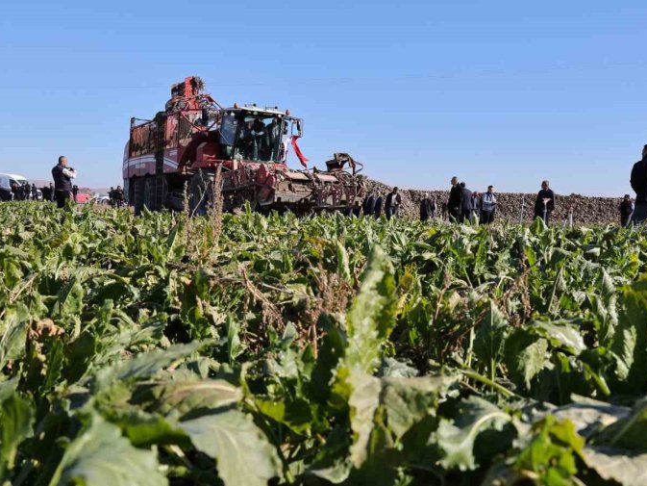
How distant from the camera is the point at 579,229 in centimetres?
703

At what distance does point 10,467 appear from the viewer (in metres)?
1.38

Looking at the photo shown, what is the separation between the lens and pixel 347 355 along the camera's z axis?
153 centimetres

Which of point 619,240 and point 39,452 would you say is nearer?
point 39,452

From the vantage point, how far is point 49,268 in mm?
3552

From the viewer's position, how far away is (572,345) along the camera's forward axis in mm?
1713

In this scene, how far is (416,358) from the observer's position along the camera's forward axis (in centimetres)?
270

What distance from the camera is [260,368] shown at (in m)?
2.15

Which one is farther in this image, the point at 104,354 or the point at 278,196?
the point at 278,196

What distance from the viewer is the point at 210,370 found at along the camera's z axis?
2382 mm

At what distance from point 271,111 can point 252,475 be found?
20.5 metres

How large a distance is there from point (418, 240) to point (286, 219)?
3286mm

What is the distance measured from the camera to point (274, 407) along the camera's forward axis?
5.17 ft

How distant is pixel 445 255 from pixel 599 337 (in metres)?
2.69

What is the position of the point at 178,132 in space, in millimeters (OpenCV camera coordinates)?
(-5260, -4006, 23277)

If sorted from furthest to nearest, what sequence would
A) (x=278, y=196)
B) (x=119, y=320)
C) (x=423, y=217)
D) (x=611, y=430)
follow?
(x=423, y=217) → (x=278, y=196) → (x=119, y=320) → (x=611, y=430)

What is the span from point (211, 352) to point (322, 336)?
1.53 feet

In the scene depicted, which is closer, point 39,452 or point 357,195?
point 39,452

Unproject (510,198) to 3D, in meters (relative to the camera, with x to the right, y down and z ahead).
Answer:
(14.43, -3.41, 49.48)

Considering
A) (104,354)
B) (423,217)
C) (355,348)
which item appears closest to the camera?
(355,348)

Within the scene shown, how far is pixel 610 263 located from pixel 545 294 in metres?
1.05

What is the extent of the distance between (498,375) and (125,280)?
181 centimetres

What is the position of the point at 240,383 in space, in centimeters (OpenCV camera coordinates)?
(-20, 35, 159)
